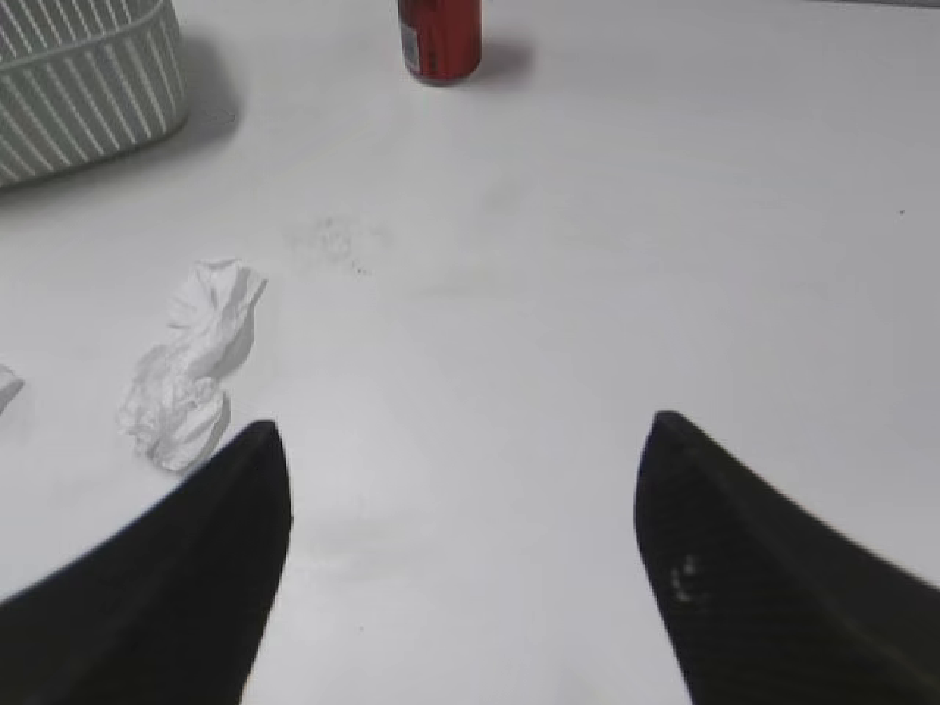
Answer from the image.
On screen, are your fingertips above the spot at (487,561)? Yes.
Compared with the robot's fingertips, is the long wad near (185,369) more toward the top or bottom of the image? Top.
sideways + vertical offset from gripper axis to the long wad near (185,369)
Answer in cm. 14.5 centimeters left, then 10.7 centimeters down.
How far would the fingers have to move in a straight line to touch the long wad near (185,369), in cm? Roughly 30.4 centimeters.
